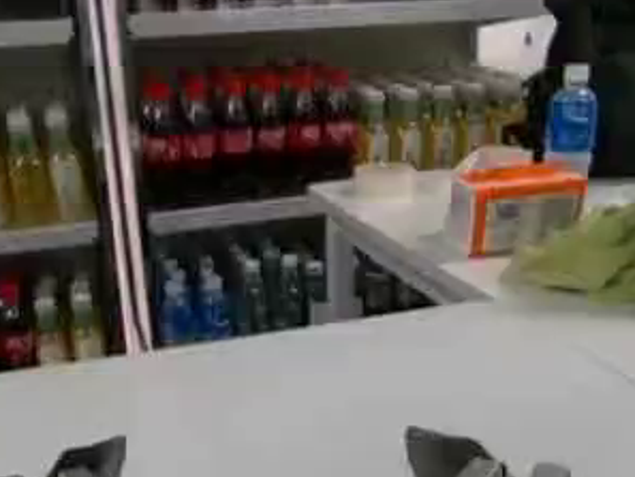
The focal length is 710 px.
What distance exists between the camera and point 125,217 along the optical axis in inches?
47.60

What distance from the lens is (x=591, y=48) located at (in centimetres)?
126.4

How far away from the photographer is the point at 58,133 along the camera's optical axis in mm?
1269

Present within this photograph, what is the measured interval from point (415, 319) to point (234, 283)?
80.7cm

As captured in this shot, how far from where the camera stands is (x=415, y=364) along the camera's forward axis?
60.3cm

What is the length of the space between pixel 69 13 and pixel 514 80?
93.5 centimetres

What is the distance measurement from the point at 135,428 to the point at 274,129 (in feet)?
3.175

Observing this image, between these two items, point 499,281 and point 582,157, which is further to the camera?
point 582,157

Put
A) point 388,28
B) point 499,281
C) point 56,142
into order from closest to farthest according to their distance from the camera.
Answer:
point 499,281 < point 56,142 < point 388,28

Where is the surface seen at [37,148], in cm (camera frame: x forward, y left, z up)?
(127.6, 51.6, 16.4)

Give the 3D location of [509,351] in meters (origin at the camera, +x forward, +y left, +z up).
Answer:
(0.626, -0.166, -0.100)

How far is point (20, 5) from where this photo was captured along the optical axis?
125.1cm

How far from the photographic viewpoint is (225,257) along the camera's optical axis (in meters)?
1.540

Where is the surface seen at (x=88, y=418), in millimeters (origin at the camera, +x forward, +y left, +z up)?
(517, 175, -136)

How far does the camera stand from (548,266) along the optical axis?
30.21 inches

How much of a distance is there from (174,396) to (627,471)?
325 millimetres

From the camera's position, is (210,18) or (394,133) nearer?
(210,18)

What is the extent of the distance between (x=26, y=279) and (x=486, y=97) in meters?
1.036

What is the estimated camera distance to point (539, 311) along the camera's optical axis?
2.354 feet

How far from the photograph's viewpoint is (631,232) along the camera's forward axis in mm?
763

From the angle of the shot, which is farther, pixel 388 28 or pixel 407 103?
pixel 388 28

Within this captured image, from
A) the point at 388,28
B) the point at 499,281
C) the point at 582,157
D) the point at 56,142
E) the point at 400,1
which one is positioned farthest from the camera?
the point at 388,28

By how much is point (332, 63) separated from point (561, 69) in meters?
0.588
